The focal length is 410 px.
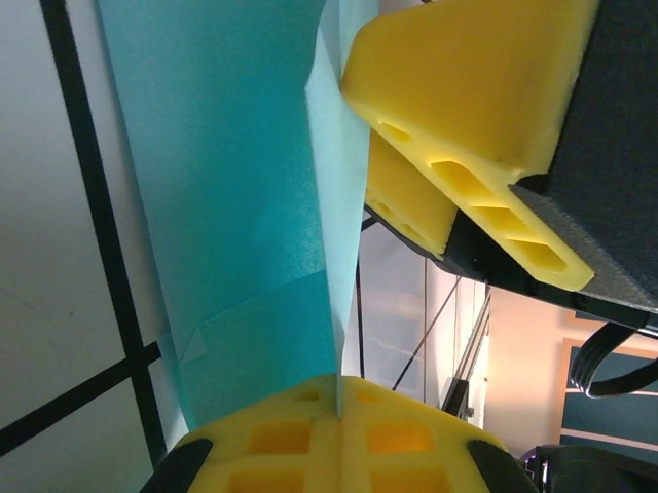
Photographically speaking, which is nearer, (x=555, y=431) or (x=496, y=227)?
(x=496, y=227)

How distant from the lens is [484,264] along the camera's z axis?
0.454ft

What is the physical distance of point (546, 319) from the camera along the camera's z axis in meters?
0.57

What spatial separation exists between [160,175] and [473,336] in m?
0.47

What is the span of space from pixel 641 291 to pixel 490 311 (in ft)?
1.88

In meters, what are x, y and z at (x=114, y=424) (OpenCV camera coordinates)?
(-0.040, 0.033, 0.075)

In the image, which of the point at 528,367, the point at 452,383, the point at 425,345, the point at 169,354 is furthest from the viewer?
the point at 528,367

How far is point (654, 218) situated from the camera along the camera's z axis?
64 millimetres

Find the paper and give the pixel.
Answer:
(227,185)

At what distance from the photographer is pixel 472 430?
2.62 inches

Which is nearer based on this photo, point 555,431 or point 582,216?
point 582,216

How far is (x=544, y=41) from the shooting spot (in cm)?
5.9

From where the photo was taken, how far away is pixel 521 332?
0.59m

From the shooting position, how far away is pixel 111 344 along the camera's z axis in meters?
0.07

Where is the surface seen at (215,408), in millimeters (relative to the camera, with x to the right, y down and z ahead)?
(-26, 37, 94)

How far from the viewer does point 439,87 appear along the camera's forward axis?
0.213 feet

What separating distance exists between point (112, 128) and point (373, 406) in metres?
0.07
